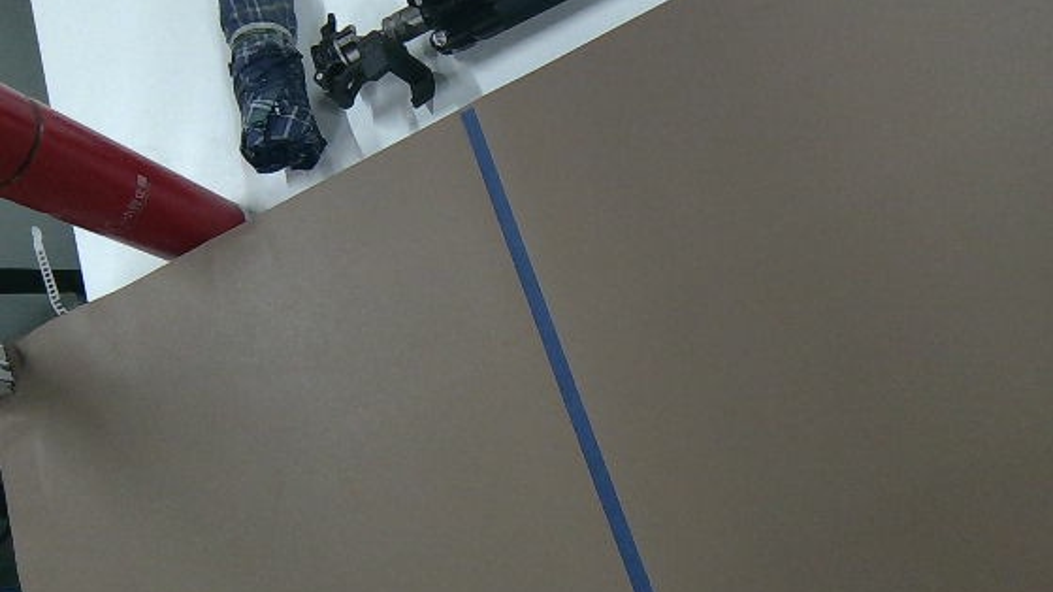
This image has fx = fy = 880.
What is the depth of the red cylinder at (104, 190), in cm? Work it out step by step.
Actual size ≈ 6.0 cm
Edge pixels: (87, 229), (124, 148)
Apparent size = √((124 − 87)² + (229 − 148)²) = 89 px
Distance from the camera = focal length × actual size / apparent size = 880 × 6.0 / 89 = 59.3 cm
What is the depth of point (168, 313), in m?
0.60
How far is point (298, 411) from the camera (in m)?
0.55
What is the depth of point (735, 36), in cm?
51.8
